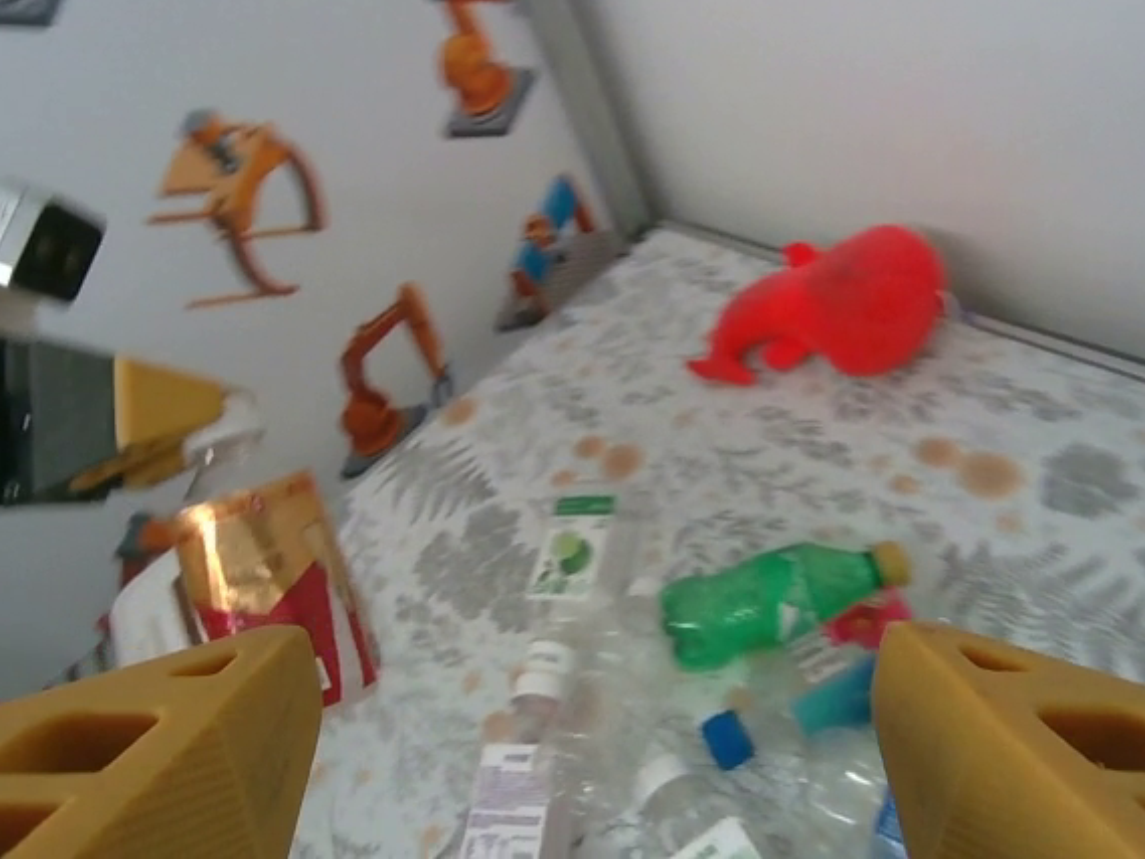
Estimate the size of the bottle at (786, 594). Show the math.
Physical span ≈ 15.8 cm
Edges: (668, 634), (903, 555)
Span in pixels = √((903 − 668)² + (634 − 555)²) = 248 px
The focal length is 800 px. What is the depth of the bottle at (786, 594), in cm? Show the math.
Distance = focal length × physical span / span in pixels = 800 × 15.8 / 248 = 51.0 cm
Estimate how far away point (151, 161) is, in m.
0.673
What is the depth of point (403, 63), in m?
0.773
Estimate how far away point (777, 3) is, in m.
0.665
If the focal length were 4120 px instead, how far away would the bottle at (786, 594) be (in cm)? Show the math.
Distance = focal length × physical span / span in pixels = 4120 × 15.8 / 248 = 262.5 cm
